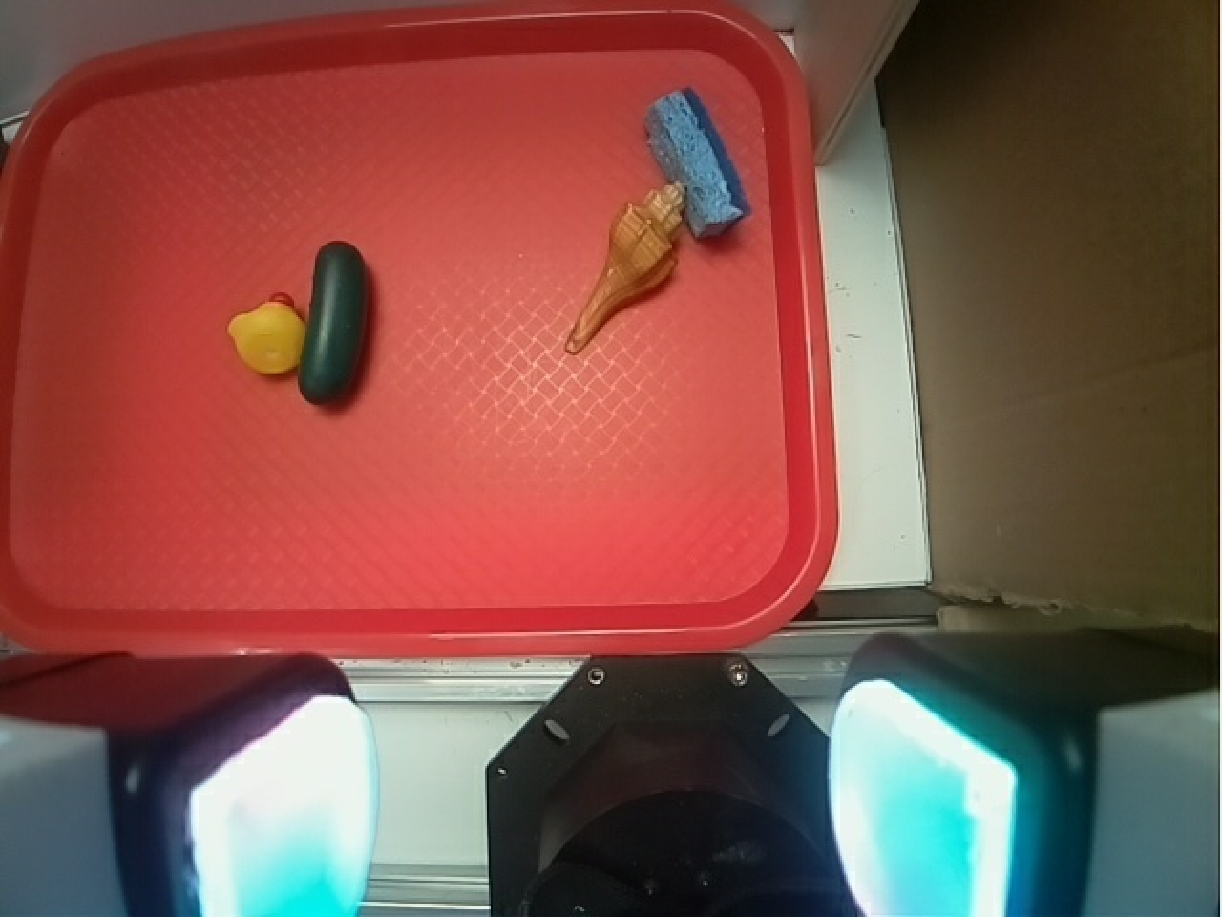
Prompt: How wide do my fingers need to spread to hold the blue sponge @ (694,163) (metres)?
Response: My estimate is 0.030 m.

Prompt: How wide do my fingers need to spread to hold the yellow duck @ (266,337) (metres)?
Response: My estimate is 0.034 m.

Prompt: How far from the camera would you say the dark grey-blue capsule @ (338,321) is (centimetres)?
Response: 28.2 cm or so.

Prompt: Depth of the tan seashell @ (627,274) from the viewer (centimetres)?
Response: 28.9 cm.

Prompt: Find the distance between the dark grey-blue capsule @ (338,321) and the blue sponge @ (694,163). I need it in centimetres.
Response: Just about 17.6 cm.

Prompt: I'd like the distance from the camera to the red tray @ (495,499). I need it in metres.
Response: 0.293 m or so.

